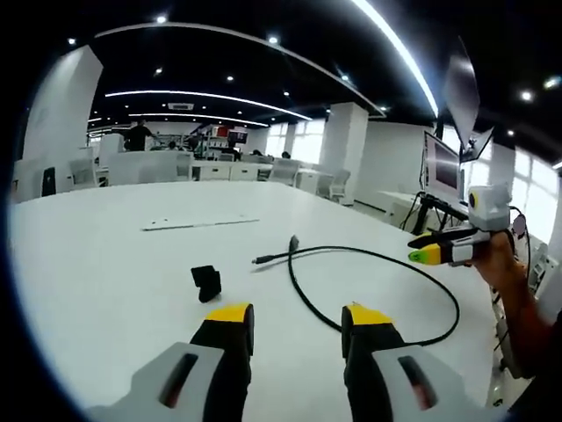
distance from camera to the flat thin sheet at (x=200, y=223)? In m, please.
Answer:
0.39
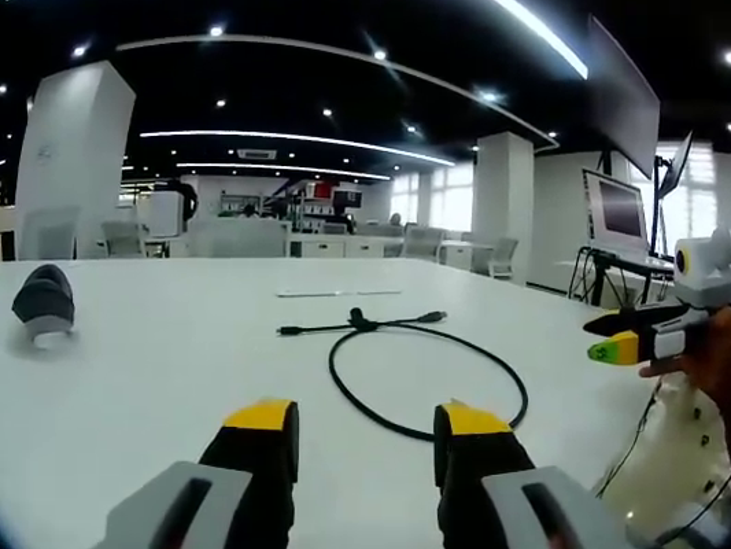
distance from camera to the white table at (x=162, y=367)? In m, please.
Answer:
0.25
